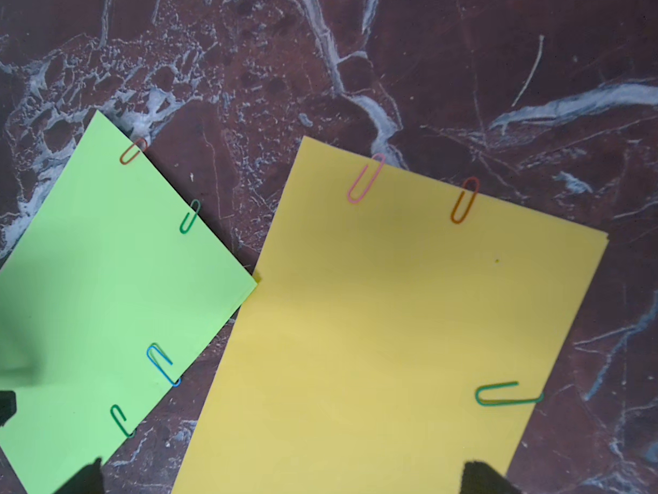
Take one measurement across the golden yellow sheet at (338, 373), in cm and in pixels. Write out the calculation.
Physical span ~ 15.0 cm
Edge pixels: (232, 334), (518, 441)
Span in pixels = sqrt((518 - 232)**2 + (441 - 334)**2) = 305 px
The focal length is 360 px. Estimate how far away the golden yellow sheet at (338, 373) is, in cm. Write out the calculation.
Depth = focal length * physical span / span in pixels = 360 * 15.0 / 305 = 17.7 cm
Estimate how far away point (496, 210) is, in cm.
17.4
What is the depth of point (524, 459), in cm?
16.8
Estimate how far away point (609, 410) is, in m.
0.160
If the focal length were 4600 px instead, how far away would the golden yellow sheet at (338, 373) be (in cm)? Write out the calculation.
Depth = focal length * physical span / span in pixels = 4600 * 15.0 / 305 = 226.2 cm
